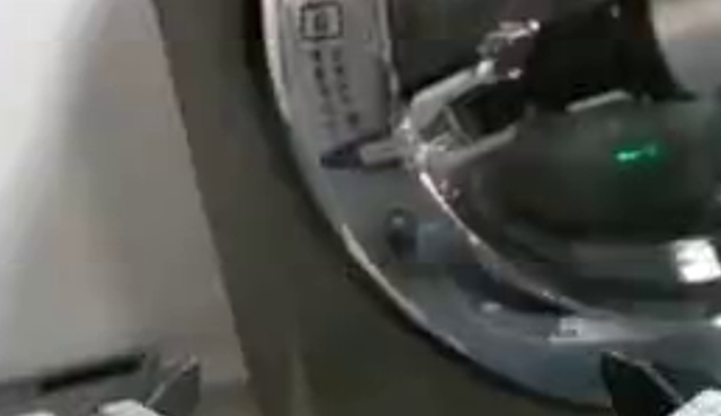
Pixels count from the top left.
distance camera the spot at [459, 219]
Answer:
~552 mm
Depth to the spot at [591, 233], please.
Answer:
~586 mm
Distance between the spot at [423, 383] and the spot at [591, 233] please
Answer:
~143 mm
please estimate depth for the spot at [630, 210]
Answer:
~582 mm
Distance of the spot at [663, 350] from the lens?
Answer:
~559 mm
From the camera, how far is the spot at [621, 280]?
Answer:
~571 mm
